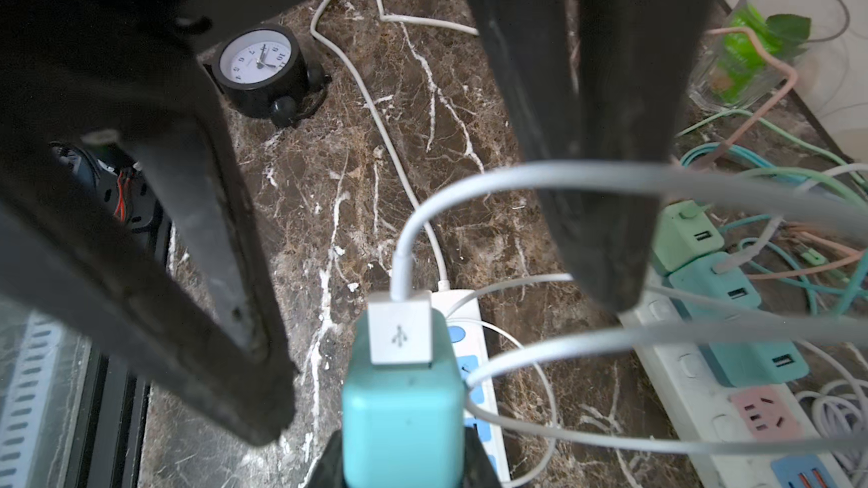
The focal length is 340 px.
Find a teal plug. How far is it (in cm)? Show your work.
Position in the image: (402, 401)
Endpoints: (342, 434), (463, 434)
Span in pixels = 463 - 342 = 121 px
Actual span ≈ 2.5 cm
Depth = focal length × actual span / span in pixels = 340 × 2.5 / 121 = 7.0 cm
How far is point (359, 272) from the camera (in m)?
0.330
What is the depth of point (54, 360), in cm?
31.2
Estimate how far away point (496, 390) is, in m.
0.285
